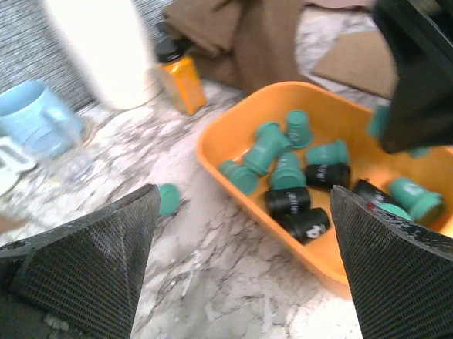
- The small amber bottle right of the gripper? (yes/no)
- no
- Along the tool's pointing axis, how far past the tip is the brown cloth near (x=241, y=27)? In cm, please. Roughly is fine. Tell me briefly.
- 31 centimetres.
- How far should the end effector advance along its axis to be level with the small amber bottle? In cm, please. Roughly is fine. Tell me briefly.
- Around 27 centimetres forward.
